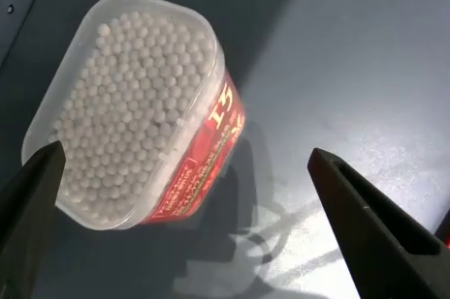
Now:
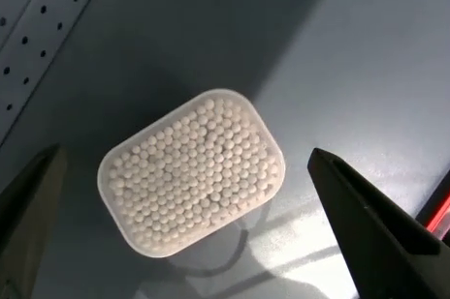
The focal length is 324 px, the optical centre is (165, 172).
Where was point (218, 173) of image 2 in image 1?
moved
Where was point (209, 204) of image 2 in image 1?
moved
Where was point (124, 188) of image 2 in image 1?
moved
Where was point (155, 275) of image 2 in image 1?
out of view
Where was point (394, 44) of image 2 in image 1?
out of view
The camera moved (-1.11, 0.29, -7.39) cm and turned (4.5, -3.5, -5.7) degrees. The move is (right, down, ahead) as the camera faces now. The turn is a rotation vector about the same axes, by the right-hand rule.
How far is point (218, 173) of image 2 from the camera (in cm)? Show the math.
Same point in image 1: it moved, so can't triangulate
Depth ≈ 16.6 cm
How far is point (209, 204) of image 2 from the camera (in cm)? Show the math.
Same point in image 1: it moved, so can't triangulate
Depth ≈ 16.7 cm
